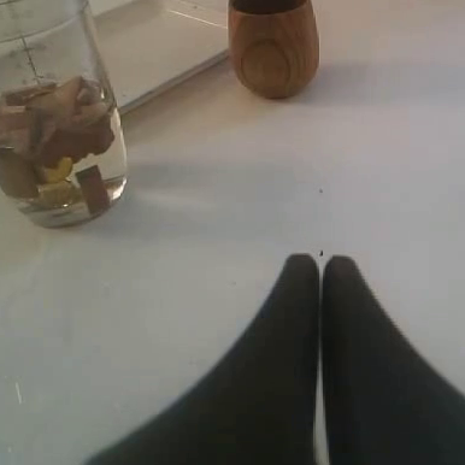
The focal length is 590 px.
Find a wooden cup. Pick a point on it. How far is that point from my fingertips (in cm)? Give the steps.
Where the fingertips would meet: pixel (319, 325), depth ≈ 12.0 cm
Wooden cup: pixel (271, 21), depth ≈ 43.3 cm
Forward = object depth − fingertip depth = 43.3 − 12.0 = 31.3 cm
Right of the fingertips ≈ -3.1 cm
Down from the fingertips ≈ -13.4 cm
Straight-line distance = √(forward² + right² + down²) = √(31.3² + (-3.1)² + (-13.4)²) = 34.2 cm
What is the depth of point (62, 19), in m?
0.29
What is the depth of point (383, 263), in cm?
32.6
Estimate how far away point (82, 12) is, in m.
0.31
